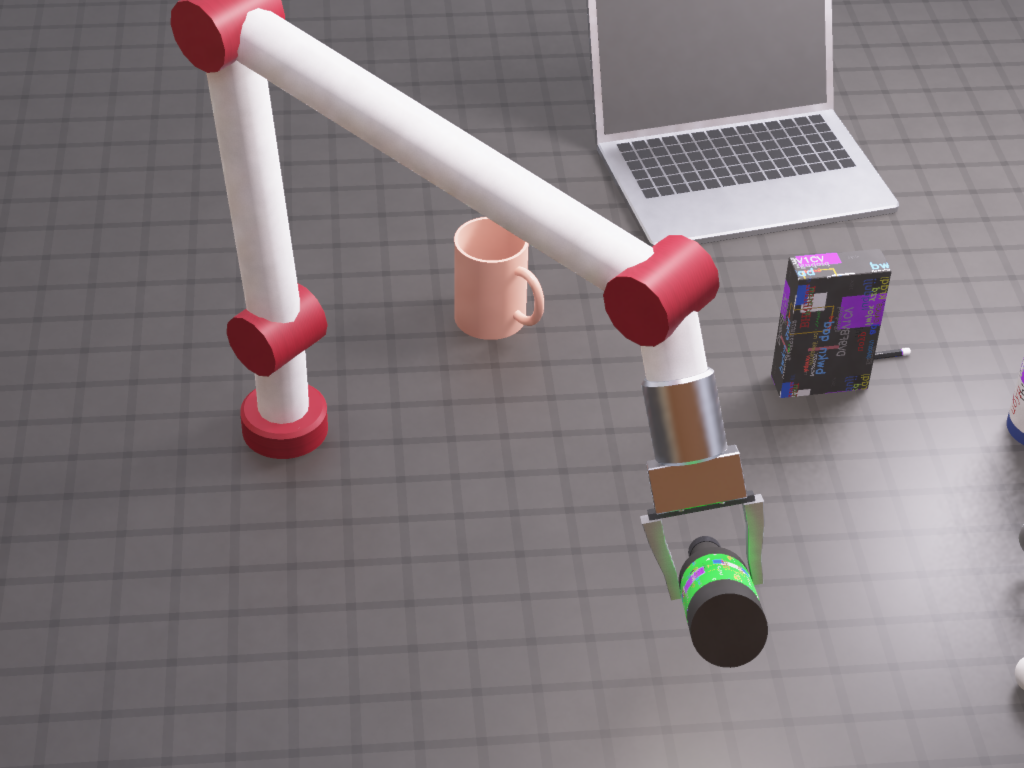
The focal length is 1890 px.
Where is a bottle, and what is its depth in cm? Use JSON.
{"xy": [721, 605], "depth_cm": 145.9}
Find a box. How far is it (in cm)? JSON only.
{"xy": [829, 322], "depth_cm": 189.2}
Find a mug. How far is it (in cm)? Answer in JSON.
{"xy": [492, 281], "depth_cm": 195.8}
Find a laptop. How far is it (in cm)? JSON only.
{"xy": [725, 118], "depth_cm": 229.4}
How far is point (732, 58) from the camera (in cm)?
227.0
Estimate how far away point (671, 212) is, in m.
2.164
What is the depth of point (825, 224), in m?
2.174
